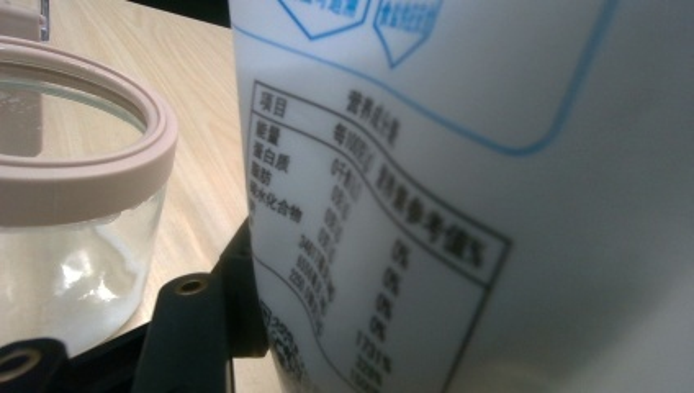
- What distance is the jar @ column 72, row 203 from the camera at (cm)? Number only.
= 9.0
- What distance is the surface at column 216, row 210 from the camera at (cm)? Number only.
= 23.3
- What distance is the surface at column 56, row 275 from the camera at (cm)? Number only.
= 11.0
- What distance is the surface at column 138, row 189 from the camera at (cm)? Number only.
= 10.3
